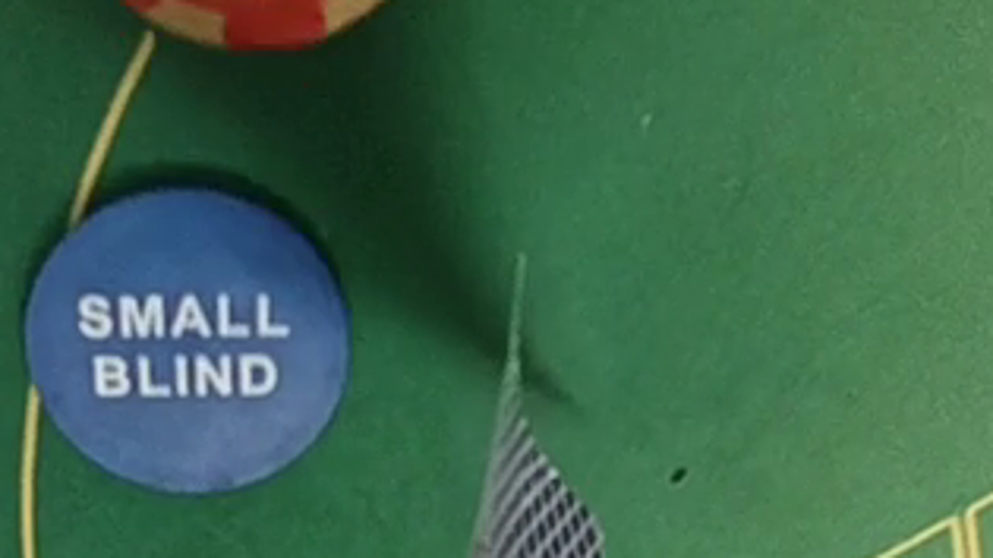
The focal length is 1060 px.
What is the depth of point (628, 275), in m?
0.161
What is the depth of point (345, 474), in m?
0.171
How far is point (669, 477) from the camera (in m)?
0.178
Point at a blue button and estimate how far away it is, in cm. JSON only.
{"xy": [187, 319], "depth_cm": 15.2}
